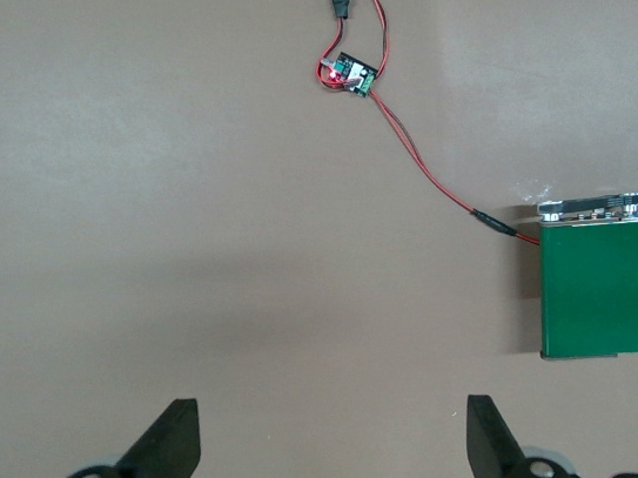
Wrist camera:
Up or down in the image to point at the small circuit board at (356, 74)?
up
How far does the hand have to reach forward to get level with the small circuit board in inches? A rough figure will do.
15 inches
